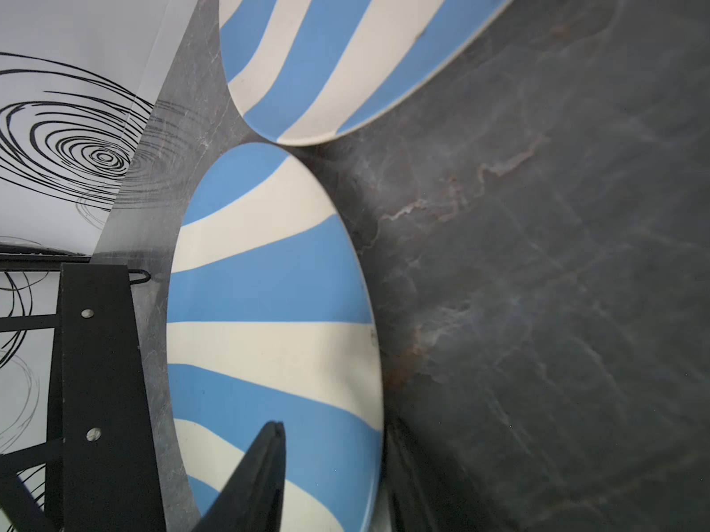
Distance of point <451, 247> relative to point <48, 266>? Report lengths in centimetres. Close to 93.9 cm.
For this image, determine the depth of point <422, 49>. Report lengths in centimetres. Maybe 8.6 cm.
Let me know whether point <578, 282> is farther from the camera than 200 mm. no
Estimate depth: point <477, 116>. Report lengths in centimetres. Close to 8.4 cm.
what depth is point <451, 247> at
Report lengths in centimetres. About 8.9 cm from the camera.
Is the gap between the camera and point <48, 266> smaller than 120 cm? yes
